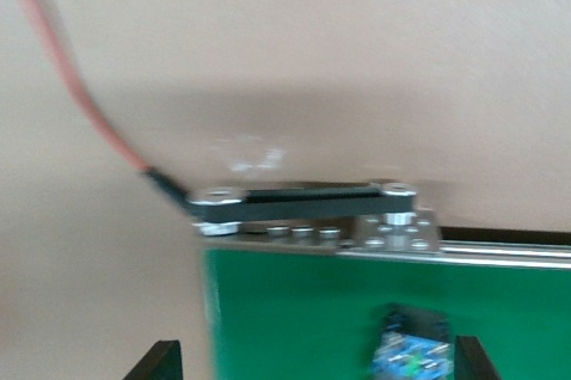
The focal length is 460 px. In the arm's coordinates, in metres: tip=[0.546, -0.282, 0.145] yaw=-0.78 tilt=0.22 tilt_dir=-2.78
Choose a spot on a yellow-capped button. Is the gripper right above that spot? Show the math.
Yellow-capped button: pixel (410, 374)
Where the gripper would land: (346, 238)
Offset right in the picture ≈ 0.036 m
Offset up in the picture ≈ -0.065 m
Picture right, in the arm's axes = (cos(yaw), sin(yaw)) = (cos(-0.78), sin(-0.78)) = (0.711, -0.703)
Picture up, in the arm's axes = (-sin(yaw), cos(yaw)) = (0.703, 0.711)
Move = offset right · picture right + offset up · picture up = 0.036 · (0.711, -0.703) + (-0.065) · (0.703, 0.711) = (-0.020, -0.072) m
New position = tip + move = (0.546, -0.282) + (-0.020, -0.072) = (0.526, -0.354) m
Distance to move = √((-0.020)² + (-0.072)²) = 0.075 m
Lined up (within 0.02 m)? 0.075 ≥ 0.02, so no
